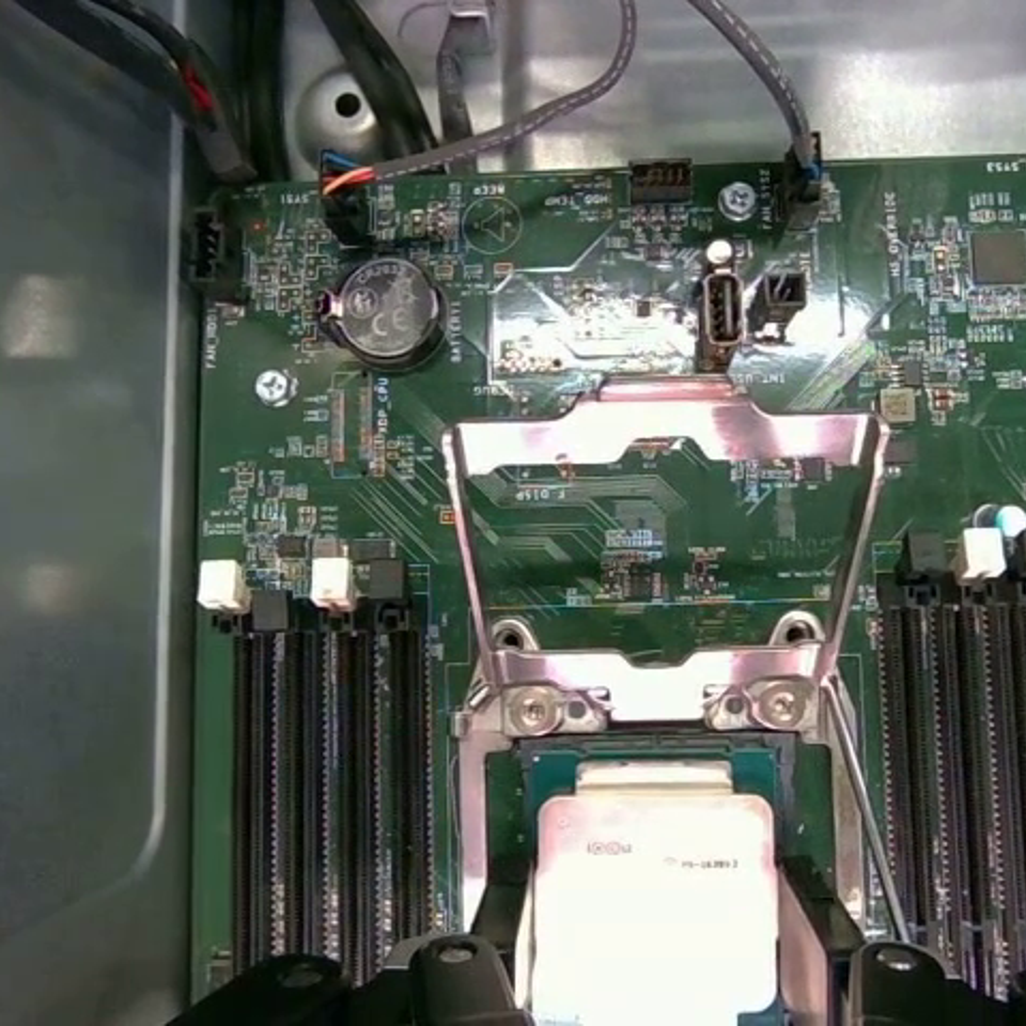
A gripper closing on the coin battery at 390,315 needs an opening of about 1 inch.
